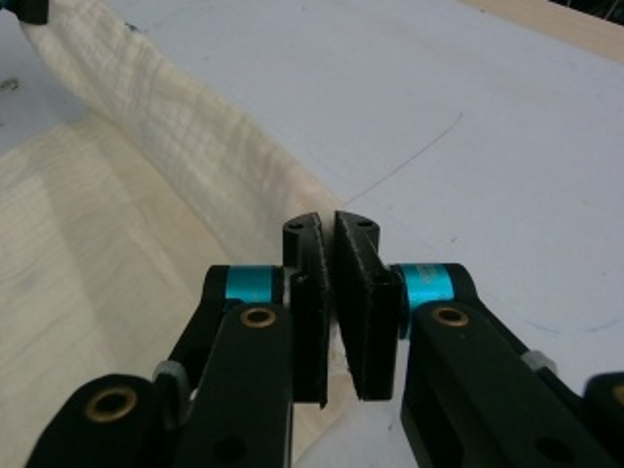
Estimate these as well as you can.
[request] How far is the cloth near (16, 273) from me, looking through this camera? Tell me briefly.
[reply] Around 23.0 cm.
[request] What's the depth of the surface at (525, 246) in this frame? Tell me briefly.
[reply] 22.0 cm or so.
[request] What is the depth value of the surface at (433, 400)? Tell me briefly.
[reply] Roughly 6.8 cm from the viewpoint.
[request] How far is the surface at (326, 65) from me, looking through this camera? Tell me briefly.
[reply] Close to 32.3 cm.
[request] Camera distance of the surface at (305, 188)? Answer in a sentence.
[reply] The surface at (305, 188) sits about 16.3 cm away.
[request] Need the closer of the surface at (375, 365) and the surface at (389, 55) to the camera. Answer in a sentence.
[reply] The nearer one is the surface at (375, 365).
[request] What is the depth value of the surface at (203, 108)? Answer in a sentence.
[reply] I'd say 19.6 cm.
[request] Can you measure the surface at (203, 108) to the cloth near (16, 273)? Tell me briefly.
[reply] Close to 14.7 cm.
